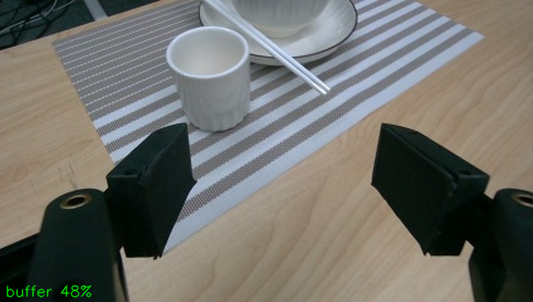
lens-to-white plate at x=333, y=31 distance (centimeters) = 32.3
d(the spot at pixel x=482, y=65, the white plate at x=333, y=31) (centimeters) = 18.2
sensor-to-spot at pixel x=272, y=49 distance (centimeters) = 26.3
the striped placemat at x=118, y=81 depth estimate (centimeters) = 29.0
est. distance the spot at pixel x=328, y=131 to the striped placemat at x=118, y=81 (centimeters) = 22.6
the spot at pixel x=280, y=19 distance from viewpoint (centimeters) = 27.3
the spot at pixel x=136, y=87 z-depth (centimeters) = 28.6
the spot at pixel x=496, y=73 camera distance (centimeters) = 31.5
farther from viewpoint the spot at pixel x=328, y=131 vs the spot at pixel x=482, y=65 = spot at pixel x=482, y=65
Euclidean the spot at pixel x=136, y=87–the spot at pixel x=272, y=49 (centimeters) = 14.7
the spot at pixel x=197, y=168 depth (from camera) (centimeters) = 23.3
